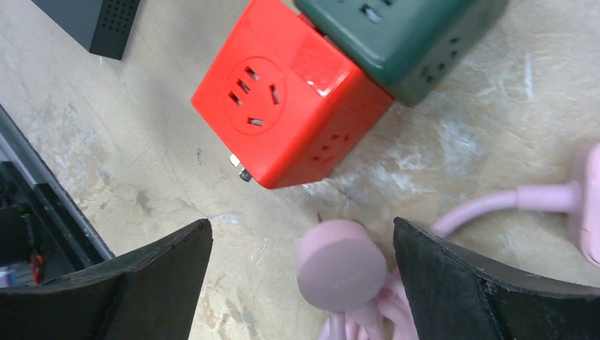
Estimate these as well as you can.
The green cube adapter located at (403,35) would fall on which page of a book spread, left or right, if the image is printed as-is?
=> right
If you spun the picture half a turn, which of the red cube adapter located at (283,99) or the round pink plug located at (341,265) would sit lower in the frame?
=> the red cube adapter
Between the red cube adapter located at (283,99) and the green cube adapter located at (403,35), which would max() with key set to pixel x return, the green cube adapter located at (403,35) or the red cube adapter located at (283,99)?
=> the green cube adapter
